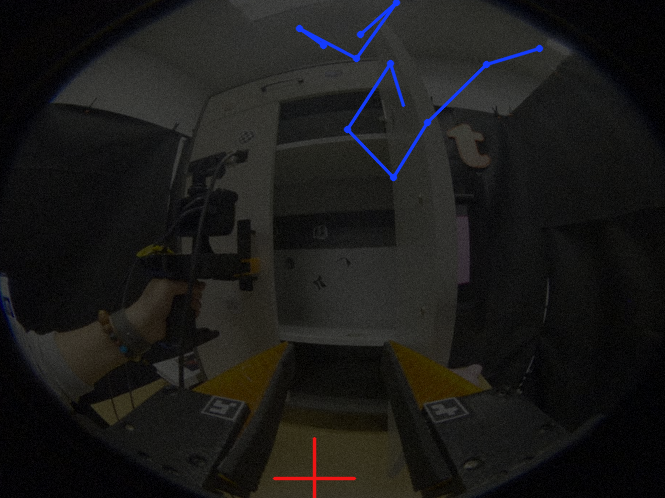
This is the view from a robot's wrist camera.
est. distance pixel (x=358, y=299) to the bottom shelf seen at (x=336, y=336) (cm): 22.4
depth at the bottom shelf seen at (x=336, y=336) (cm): 44.3
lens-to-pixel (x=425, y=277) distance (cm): 15.7
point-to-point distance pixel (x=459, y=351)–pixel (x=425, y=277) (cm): 98.0
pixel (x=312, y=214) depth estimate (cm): 68.0
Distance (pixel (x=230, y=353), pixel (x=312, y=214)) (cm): 49.2
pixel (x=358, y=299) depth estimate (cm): 65.4
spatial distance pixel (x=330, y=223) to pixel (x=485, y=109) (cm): 114.0
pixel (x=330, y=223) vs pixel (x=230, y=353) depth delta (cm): 20.9
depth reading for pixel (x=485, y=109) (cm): 80.3
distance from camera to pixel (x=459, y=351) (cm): 83.0
